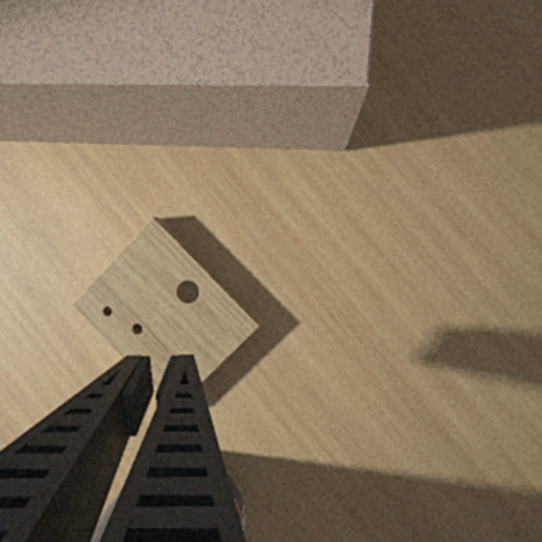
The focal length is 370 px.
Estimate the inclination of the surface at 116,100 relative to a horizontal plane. About 90°
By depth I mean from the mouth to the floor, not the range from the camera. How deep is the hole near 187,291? About 0.4 cm
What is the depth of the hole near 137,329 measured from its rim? About 0.7 cm
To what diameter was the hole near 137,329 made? About 0.5 cm
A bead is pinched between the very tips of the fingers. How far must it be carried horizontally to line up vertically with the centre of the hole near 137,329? About 2.6 cm
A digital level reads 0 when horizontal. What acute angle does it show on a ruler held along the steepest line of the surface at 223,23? About 0°
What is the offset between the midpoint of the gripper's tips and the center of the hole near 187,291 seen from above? About 2.1 cm
